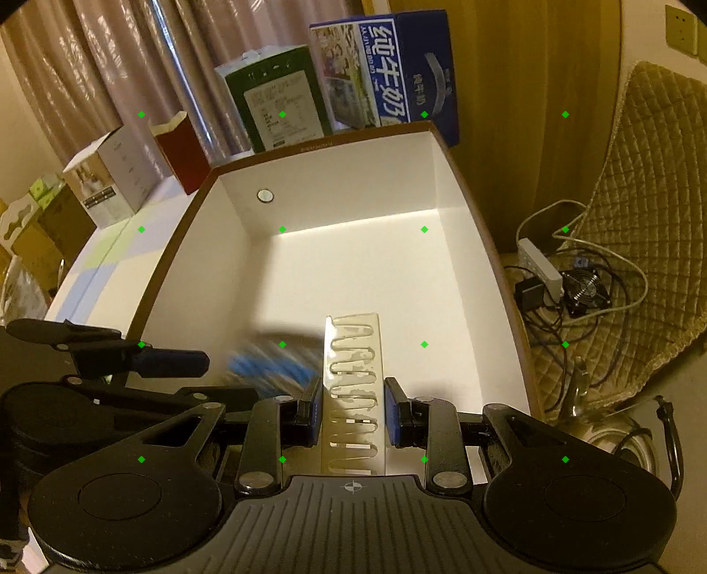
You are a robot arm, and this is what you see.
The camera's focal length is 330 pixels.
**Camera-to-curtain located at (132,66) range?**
928 mm or so.

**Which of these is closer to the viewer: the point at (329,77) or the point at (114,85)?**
The nearer one is the point at (329,77).

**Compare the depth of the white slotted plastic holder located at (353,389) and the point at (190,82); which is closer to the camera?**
Looks like the white slotted plastic holder located at (353,389).

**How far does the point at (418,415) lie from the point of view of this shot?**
Maybe 97 mm.

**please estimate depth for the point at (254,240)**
Roughly 405 mm from the viewpoint.

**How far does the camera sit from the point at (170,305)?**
Roughly 238 mm.

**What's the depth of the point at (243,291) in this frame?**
About 355 mm.

